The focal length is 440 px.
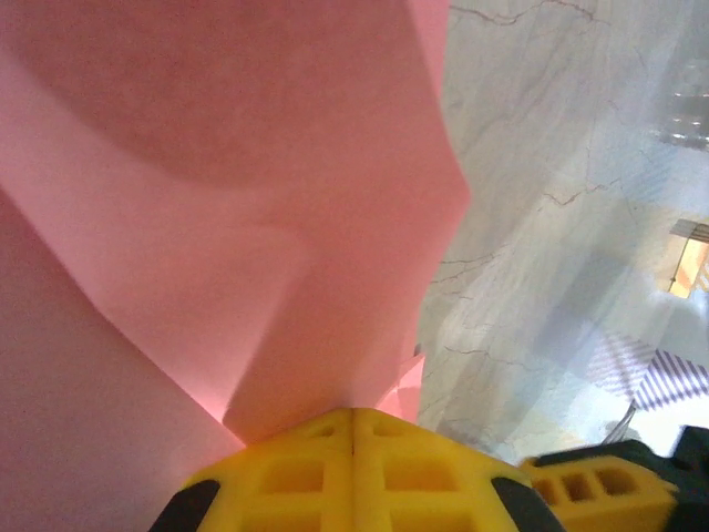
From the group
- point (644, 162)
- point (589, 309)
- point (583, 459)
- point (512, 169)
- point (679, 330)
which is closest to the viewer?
point (512, 169)

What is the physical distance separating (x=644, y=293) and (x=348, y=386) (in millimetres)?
294

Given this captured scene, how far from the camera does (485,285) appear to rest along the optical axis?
0.118 meters

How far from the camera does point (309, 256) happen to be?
0.070 metres

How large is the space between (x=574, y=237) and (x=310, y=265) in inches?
4.80

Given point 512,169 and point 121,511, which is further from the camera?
point 512,169

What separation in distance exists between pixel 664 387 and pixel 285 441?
0.627 metres

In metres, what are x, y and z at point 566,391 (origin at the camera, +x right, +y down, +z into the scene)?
(0.122, 0.069, 0.241)

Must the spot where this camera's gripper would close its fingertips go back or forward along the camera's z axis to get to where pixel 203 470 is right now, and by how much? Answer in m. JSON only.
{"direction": "back", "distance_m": 0.027}

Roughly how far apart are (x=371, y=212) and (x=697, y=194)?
0.344 meters

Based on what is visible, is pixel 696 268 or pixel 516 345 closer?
pixel 516 345

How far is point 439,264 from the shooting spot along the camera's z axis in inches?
3.85

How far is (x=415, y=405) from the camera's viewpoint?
11.5cm

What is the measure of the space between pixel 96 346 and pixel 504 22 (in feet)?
0.289

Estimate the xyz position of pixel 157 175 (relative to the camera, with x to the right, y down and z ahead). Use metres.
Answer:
(-0.022, -0.010, 0.049)

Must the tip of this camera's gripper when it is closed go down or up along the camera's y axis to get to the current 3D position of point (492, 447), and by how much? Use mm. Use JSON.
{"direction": "down", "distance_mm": 39}

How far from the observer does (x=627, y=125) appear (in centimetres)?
15.2

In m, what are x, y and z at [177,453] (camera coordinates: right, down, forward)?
(-0.026, 0.028, 0.065)

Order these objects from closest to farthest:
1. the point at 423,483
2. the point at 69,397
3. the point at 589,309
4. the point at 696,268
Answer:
the point at 69,397 < the point at 423,483 < the point at 589,309 < the point at 696,268

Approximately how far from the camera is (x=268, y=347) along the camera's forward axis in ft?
0.232

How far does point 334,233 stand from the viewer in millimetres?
72

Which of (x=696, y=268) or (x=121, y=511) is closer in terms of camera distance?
(x=121, y=511)

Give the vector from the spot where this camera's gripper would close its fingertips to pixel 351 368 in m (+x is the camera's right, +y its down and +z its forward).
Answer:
(0.000, -0.015, -0.004)

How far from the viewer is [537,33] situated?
0.302ft

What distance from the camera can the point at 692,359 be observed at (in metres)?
0.523

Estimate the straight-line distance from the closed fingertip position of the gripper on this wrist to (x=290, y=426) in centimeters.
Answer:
1.7
